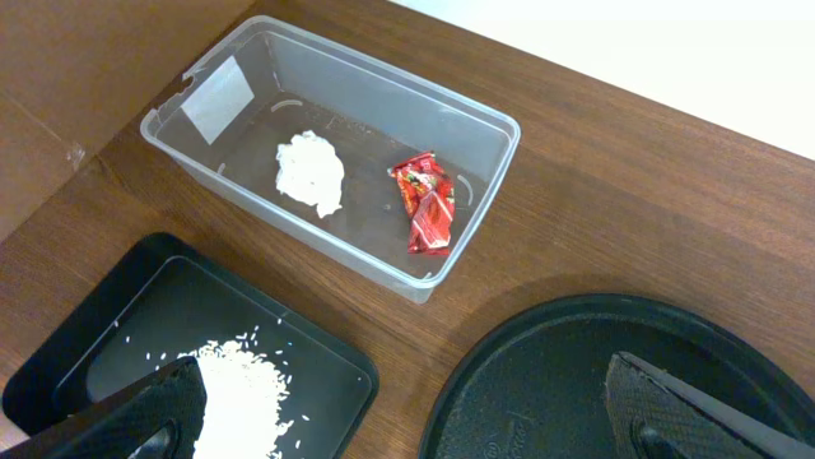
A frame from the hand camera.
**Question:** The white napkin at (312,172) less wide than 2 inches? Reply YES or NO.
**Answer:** NO.

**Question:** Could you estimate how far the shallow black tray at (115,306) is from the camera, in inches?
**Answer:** I'd say 15.3 inches.

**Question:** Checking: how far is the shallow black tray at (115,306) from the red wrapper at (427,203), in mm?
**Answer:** Approximately 315 millimeters.

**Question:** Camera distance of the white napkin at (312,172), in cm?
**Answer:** Close to 43.2 centimeters.

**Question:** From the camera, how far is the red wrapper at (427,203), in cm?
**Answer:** Somewhere near 41.7 centimeters.

